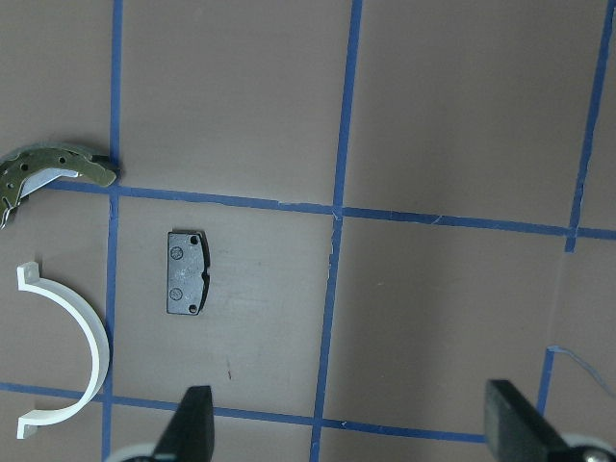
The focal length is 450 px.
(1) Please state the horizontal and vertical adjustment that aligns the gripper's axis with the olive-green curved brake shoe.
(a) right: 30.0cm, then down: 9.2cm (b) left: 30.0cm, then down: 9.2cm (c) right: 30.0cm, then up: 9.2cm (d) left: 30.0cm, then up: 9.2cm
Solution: (d)
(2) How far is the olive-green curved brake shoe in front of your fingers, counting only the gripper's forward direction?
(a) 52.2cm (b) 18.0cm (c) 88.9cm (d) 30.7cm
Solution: (d)
